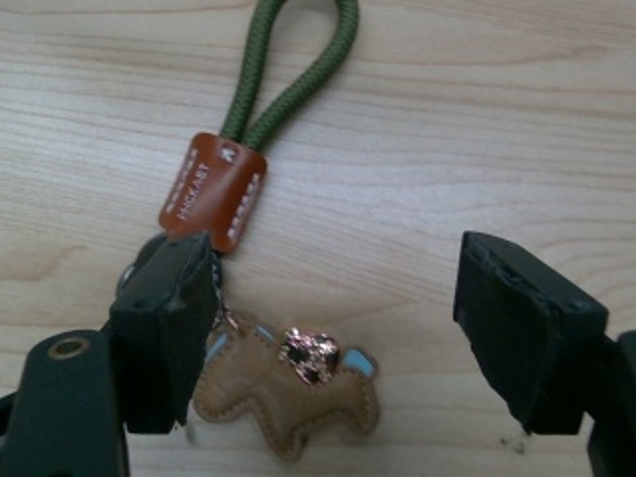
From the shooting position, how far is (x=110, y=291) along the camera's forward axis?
0.443 ft

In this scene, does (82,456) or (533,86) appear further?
(533,86)

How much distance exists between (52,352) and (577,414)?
0.281 feet

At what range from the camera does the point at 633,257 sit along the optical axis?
0.474 ft

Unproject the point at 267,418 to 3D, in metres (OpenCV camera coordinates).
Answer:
(-0.016, 0.055, 0.130)

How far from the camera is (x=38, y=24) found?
0.14 metres

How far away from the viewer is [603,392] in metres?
0.07

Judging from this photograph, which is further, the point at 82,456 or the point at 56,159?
the point at 56,159

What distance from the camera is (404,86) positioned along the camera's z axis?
0.14 meters

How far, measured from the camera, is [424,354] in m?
0.14

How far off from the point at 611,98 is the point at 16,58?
0.656 feet

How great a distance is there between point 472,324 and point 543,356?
2.3 centimetres

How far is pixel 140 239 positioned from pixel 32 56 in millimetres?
72

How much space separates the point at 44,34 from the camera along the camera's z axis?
0.14 m

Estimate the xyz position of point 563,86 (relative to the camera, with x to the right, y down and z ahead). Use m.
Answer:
(0.083, -0.051, 0.148)

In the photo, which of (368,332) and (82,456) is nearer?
(82,456)

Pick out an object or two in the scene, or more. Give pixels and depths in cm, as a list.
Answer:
- keychain (265, 378): 12.9 cm
- tan animal charm (299, 392): 13.0 cm

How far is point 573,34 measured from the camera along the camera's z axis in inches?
5.90
